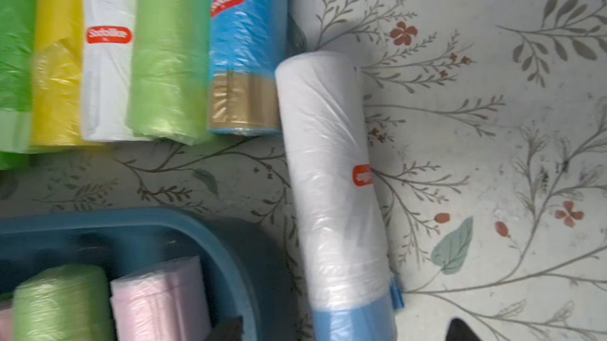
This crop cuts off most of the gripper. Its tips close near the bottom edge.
Before approaching the pale green roll at x=167, y=112, the arm must first move 10 cm to the left and 2 cm up.
With respect to the gripper tips, the lateral displacement of the pink roll at x=157, y=300 is 11 cm to the left.
